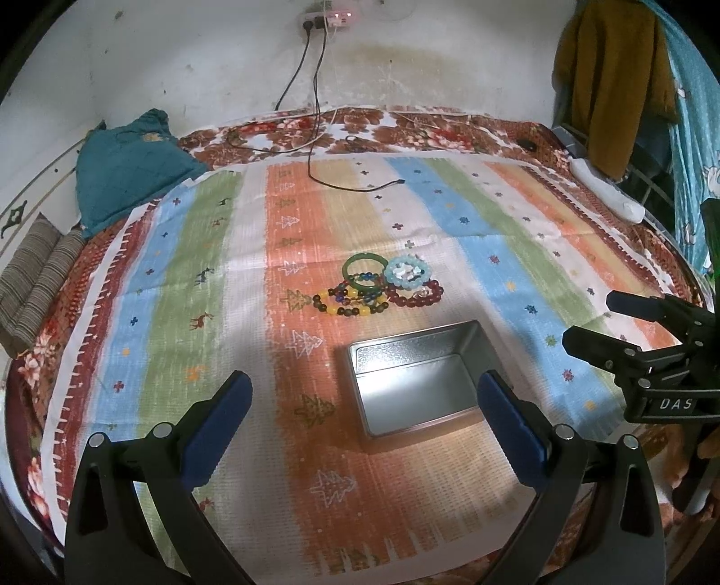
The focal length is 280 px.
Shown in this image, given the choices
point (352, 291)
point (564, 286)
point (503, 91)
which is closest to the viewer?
point (352, 291)

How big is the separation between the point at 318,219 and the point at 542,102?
1331 millimetres

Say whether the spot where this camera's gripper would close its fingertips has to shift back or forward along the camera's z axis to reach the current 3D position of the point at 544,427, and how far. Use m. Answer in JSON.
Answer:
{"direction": "back", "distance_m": 0.065}

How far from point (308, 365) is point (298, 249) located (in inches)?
8.07

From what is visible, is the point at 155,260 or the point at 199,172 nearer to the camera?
the point at 155,260

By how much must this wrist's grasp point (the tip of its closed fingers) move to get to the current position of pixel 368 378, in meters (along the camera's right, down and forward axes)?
(0.005, 0.053, 0.160)

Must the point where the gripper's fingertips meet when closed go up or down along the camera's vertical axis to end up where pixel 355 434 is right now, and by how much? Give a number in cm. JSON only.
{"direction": "down", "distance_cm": 10.1}

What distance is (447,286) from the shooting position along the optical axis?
390 mm

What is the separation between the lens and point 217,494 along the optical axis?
187 mm

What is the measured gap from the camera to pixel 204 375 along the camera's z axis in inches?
10.83

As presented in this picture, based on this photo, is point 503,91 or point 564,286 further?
point 503,91

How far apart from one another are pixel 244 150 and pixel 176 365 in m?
0.702

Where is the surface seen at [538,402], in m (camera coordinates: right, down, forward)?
(0.207, 0.125, 0.265)

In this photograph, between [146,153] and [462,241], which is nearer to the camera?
[462,241]

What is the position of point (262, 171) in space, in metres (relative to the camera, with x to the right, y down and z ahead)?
(-0.258, -0.317, 0.615)

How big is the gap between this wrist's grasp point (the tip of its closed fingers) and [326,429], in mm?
157

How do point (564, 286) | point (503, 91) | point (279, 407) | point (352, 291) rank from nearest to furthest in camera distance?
point (279, 407)
point (352, 291)
point (564, 286)
point (503, 91)

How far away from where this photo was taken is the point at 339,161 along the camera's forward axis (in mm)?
662

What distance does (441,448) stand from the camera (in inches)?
9.42

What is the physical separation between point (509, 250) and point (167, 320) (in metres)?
0.579

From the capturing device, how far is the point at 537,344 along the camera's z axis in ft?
1.066

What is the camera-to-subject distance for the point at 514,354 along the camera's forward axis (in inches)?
12.30

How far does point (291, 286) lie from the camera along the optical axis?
374 mm

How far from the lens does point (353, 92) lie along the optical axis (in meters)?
0.834

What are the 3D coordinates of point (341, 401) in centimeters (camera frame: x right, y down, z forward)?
(-2.4, 10.8, 27.2)

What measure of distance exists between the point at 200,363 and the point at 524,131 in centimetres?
136.3

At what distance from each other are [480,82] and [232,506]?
56.18 inches
